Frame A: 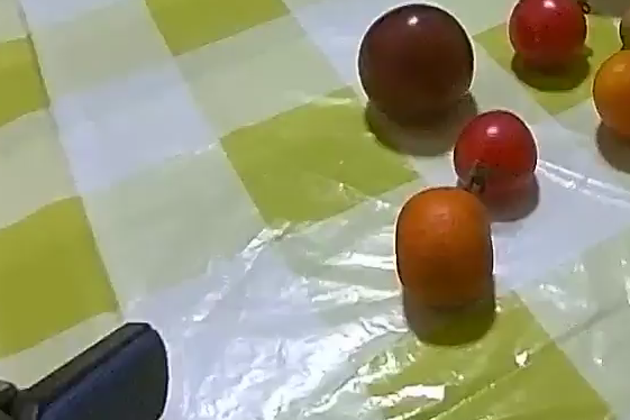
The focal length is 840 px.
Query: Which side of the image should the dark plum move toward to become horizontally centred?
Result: left
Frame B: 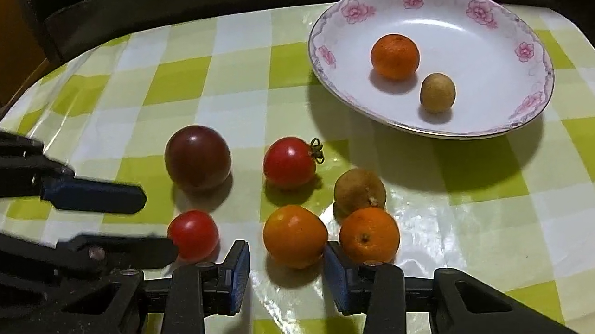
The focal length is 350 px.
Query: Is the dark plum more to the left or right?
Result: left
